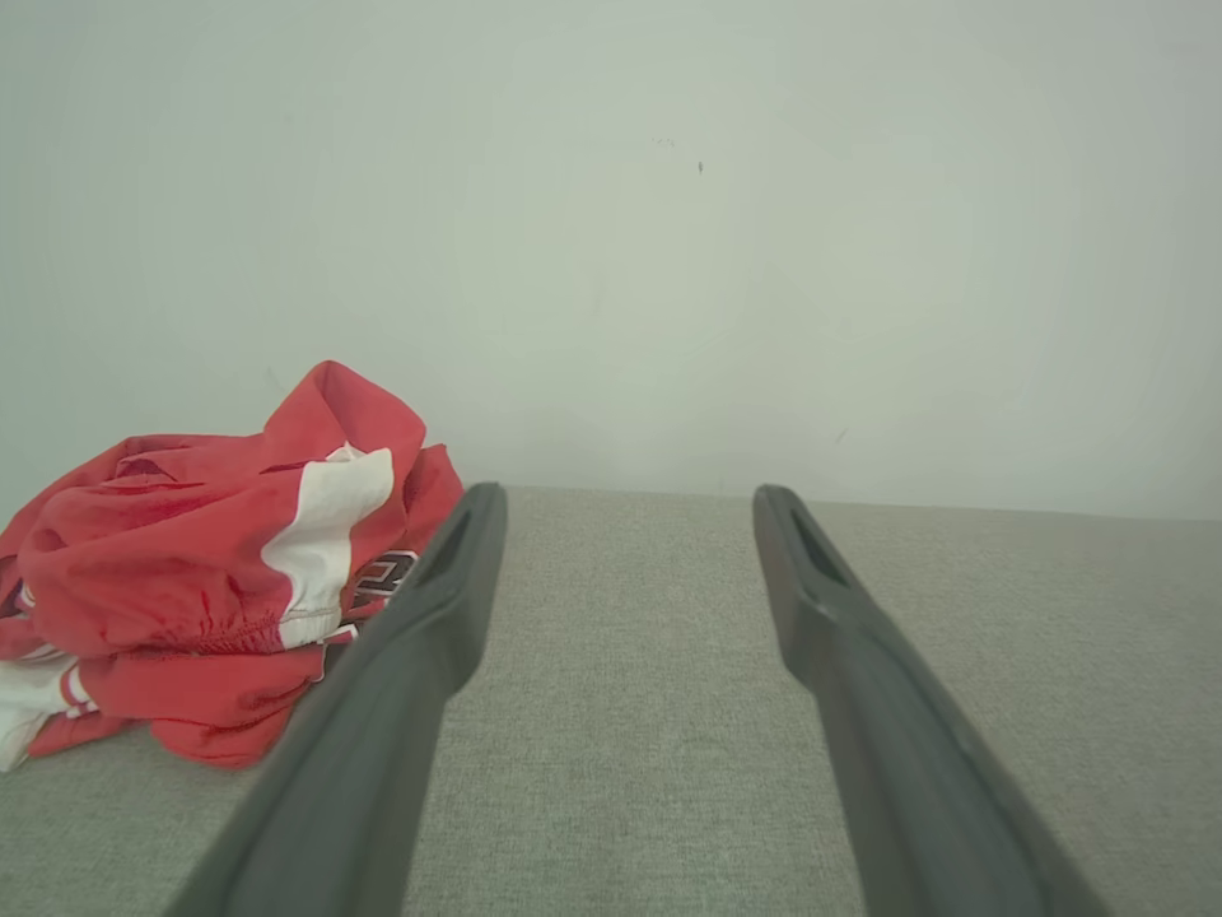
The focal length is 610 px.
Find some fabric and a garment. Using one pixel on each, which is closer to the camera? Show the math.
Fabric: pixel (1169, 657), depth ≈ 32.6 cm
Garment: pixel (206, 558), depth ≈ 22.5 cm
Comparison: 22.5 < 32.6
Closer: garment
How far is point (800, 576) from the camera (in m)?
0.09
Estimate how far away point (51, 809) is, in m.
0.22
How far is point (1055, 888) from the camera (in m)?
0.05
